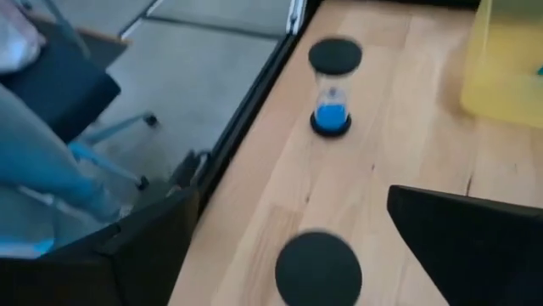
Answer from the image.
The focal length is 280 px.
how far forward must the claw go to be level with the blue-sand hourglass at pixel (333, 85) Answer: Close to 17.7 centimeters.
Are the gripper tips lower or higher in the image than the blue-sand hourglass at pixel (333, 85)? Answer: In the image, the gripper tips appear lower than the blue-sand hourglass at pixel (333, 85).
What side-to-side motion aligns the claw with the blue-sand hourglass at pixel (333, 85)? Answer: That's 5.0 centimeters right.
